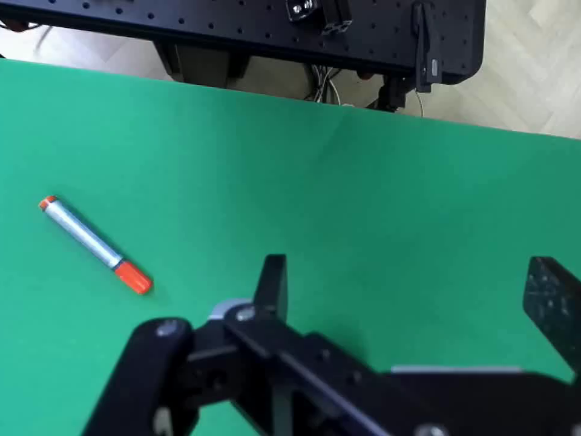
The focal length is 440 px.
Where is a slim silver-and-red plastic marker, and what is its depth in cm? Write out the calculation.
Location: (91, 240)
Edges: (43, 199), (149, 290)
Size in pixels = sqrt((149 - 43)^2 + (290 - 199)^2) = 140 px
True size: about 13.2 cm
Distance = focal length * true size / size in pixels = 440 * 13.2 / 140 = 41.5 cm
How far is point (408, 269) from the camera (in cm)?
53.5
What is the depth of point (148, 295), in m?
0.46
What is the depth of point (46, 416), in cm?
43.9
